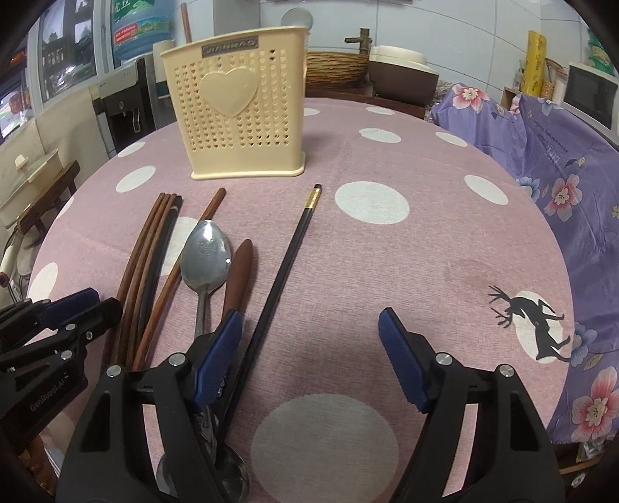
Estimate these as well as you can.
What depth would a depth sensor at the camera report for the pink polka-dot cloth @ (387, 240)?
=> 18.0 centimetres.
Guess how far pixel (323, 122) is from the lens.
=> 38.7 centimetres.
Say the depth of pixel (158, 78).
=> 56.3 centimetres.
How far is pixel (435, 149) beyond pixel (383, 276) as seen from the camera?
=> 17.0 centimetres.
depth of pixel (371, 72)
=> 59.0 centimetres.
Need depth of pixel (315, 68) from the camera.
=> 63.5 centimetres.
